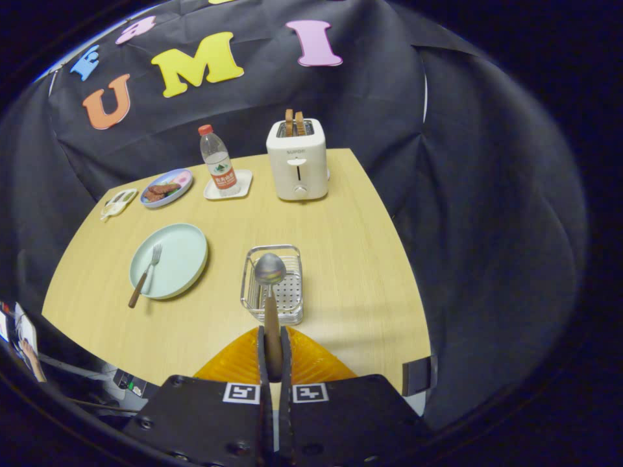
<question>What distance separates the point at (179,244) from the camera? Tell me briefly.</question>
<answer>Measured from the camera, the point at (179,244) is 40.8 cm away.</answer>
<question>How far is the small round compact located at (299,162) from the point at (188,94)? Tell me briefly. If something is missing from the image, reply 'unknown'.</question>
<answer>unknown</answer>
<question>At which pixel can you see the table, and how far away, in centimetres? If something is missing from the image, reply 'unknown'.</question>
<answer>(349,260), 38.1 cm</answer>
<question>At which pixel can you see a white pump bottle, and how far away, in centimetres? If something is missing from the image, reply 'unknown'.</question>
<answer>unknown</answer>
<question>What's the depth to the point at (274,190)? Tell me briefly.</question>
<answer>Seen from the camera, the point at (274,190) lies at a depth of 54.1 cm.</answer>
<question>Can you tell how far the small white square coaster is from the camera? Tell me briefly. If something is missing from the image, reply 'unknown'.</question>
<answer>The camera sees the small white square coaster at a depth of 53.3 cm.</answer>
